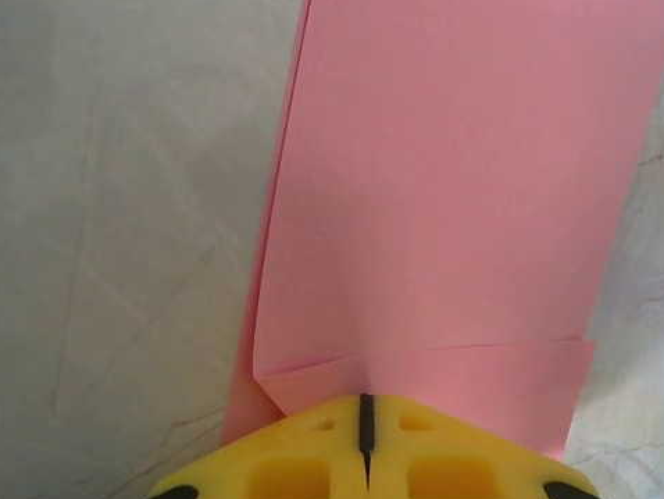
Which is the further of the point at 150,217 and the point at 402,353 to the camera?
the point at 402,353

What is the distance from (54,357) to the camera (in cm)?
6.3

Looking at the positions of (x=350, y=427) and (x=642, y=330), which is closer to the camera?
(x=350, y=427)

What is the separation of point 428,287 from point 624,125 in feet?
0.221

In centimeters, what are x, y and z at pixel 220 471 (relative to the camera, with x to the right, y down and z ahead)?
(-1.3, 2.7, 6.8)

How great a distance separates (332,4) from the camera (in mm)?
70

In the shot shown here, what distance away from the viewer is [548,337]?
0.128m

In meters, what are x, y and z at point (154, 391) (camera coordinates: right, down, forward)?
(-0.022, 0.018, 0.072)

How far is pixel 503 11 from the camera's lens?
0.089 metres

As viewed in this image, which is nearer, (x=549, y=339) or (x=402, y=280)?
(x=402, y=280)

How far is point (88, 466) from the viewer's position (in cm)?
6.9

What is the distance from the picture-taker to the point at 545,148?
106mm

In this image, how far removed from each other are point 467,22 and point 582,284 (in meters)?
0.076

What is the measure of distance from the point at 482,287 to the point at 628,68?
62 mm

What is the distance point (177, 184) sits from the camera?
6.5cm

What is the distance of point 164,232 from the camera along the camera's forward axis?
0.217ft

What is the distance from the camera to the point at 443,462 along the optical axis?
0.071 metres

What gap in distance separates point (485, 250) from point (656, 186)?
7.1cm

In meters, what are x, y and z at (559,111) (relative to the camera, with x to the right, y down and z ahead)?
(0.046, -0.028, 0.106)

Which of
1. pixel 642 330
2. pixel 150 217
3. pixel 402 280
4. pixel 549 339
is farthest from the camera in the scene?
pixel 642 330

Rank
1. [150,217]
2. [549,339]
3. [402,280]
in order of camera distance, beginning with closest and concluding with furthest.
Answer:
1. [150,217]
2. [402,280]
3. [549,339]

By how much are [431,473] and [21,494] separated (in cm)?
4.9

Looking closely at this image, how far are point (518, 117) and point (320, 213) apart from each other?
0.151ft
